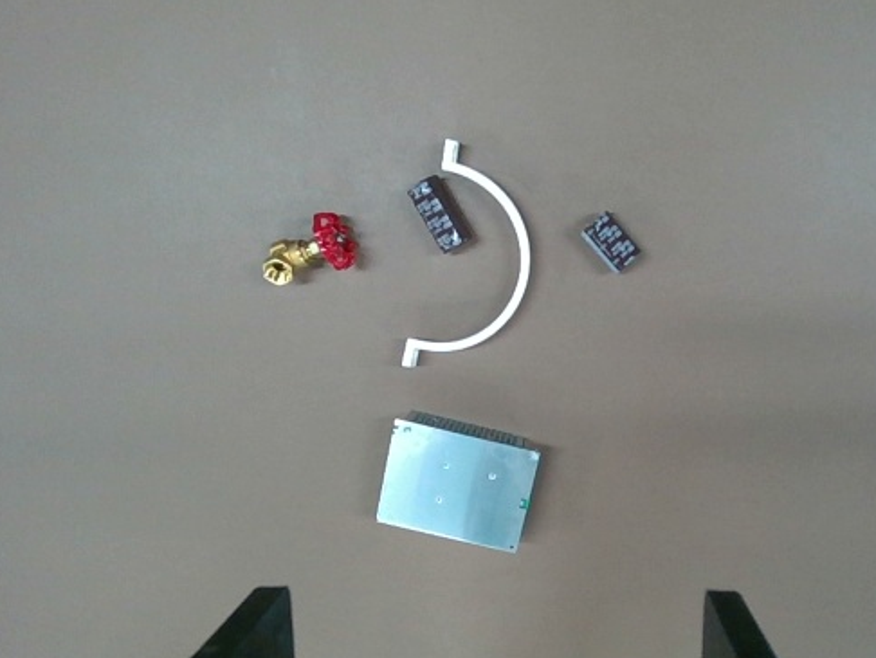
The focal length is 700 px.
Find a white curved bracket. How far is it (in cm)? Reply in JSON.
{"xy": [449, 166], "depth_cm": 58.5}
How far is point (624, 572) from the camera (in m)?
0.668
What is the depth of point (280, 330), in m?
0.634
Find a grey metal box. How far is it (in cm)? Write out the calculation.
Location: (456, 478)
Edge pixels: (386, 464), (530, 497)
Apparent size = √((530 - 386)² + (497 - 464)²) = 148 px
Actual size ≈ 13.0 cm
Depth = focal length · actual size / apparent size = 700 · 13.0 / 148 = 61.5 cm
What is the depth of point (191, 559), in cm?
67.6
